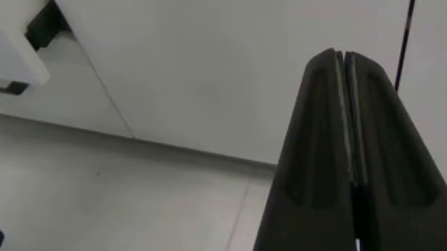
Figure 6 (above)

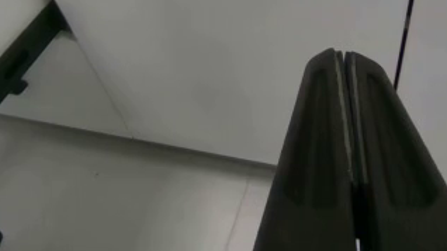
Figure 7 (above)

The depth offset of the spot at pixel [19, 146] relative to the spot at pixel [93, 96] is 23.3 cm.
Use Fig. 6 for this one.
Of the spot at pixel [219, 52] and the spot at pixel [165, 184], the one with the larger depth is the spot at pixel [165, 184].
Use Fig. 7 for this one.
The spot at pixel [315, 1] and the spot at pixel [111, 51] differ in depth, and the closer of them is the spot at pixel [315, 1].
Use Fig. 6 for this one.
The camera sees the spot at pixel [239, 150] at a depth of 71.7 cm.
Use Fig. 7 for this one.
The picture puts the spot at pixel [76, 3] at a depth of 53.0 cm.
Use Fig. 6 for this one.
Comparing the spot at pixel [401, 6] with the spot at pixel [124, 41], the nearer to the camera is the spot at pixel [401, 6].
